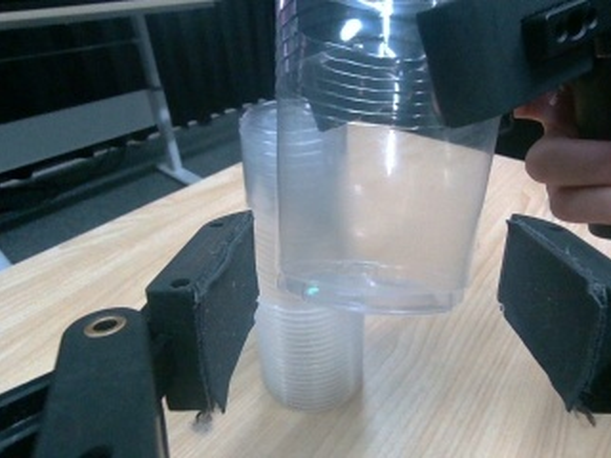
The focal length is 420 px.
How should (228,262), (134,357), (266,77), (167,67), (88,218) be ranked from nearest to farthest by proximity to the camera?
(134,357) < (228,262) < (88,218) < (167,67) < (266,77)

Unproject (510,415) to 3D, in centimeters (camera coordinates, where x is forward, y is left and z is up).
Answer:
(25.2, -13.1, -11.9)

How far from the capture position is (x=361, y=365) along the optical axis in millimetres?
276

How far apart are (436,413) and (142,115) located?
178.6 centimetres

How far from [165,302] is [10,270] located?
0.43 metres

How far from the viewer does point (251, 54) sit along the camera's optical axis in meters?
2.58

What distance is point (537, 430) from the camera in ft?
0.80

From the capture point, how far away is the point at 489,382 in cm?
27.3

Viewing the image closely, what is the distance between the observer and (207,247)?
89 mm

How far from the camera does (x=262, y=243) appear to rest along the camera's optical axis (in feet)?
0.70

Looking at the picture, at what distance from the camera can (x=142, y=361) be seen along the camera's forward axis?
2.48 inches

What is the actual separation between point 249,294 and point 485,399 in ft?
0.75

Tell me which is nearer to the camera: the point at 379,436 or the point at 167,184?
the point at 379,436

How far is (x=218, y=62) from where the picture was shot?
2.44 metres

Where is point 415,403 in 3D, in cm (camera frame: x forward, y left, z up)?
(26.5, -7.2, -11.5)

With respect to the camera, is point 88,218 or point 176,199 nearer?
point 176,199

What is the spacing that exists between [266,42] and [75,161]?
1323mm

